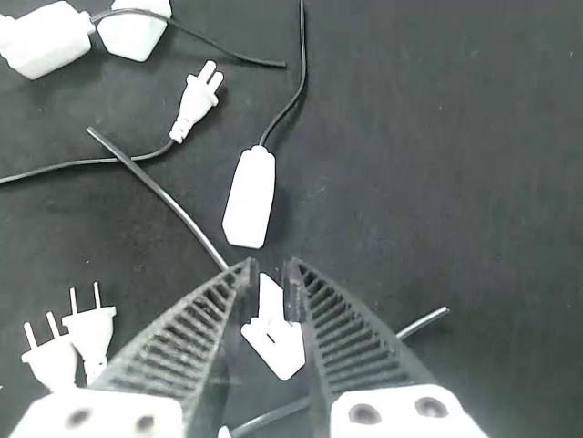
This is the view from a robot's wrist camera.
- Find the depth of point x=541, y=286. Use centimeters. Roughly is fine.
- 23 cm
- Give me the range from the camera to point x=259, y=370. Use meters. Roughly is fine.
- 0.22 m
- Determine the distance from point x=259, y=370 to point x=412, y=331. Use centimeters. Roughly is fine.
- 8 cm
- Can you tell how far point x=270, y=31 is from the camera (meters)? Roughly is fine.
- 0.29 m
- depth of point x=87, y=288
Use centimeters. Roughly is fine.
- 23 cm
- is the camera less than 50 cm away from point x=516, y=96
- Yes
